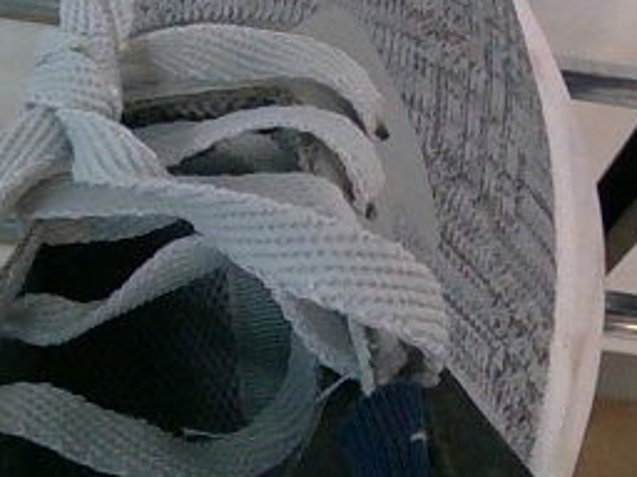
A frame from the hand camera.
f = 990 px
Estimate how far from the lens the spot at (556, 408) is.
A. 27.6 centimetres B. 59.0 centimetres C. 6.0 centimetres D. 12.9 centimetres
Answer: D.
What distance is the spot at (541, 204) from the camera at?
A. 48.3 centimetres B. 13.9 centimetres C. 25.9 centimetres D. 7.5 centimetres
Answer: B.
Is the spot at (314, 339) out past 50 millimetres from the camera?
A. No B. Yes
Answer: B.
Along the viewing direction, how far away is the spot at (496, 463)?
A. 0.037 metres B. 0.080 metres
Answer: B.
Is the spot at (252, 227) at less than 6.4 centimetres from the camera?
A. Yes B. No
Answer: B.
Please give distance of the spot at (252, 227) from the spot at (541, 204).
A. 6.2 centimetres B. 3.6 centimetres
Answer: A.
